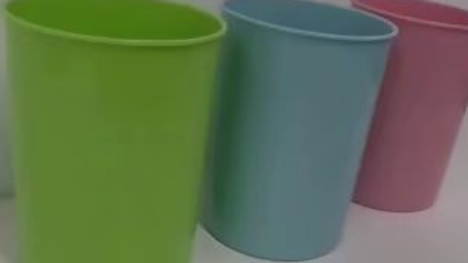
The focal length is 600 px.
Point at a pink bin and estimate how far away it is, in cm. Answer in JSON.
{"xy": [429, 81], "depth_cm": 59.4}
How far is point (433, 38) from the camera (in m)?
0.574
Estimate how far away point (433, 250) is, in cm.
60.3
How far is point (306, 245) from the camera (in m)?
0.553
